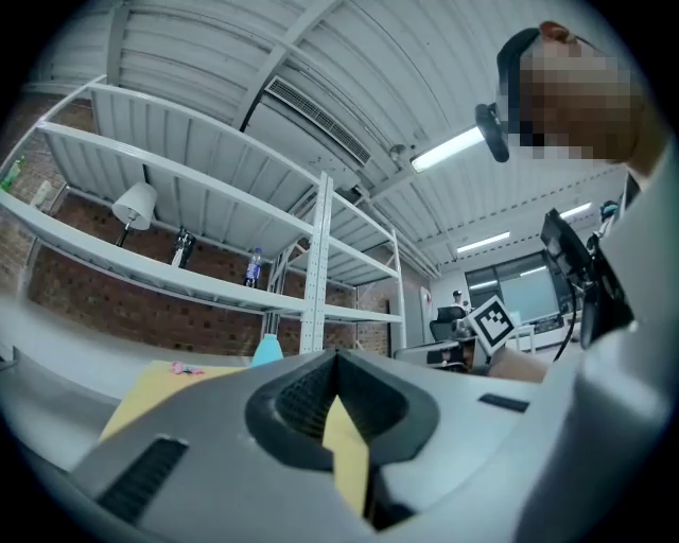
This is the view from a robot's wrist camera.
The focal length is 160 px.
Is point column 431, row 216 nearer the camera than the container at column 266, row 349, or is it the reverse?
Answer: The container at column 266, row 349.
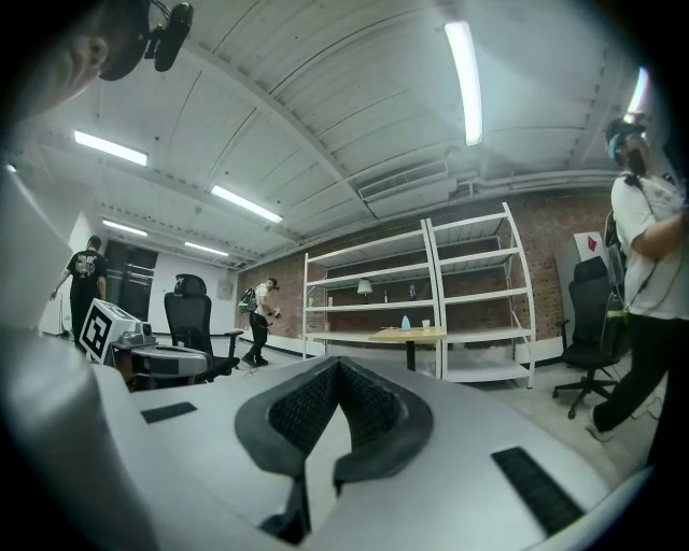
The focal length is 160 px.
Is point column 382, row 161 nearer the camera than the blue container at column 405, row 322, or is it the reverse?
Answer: The blue container at column 405, row 322.
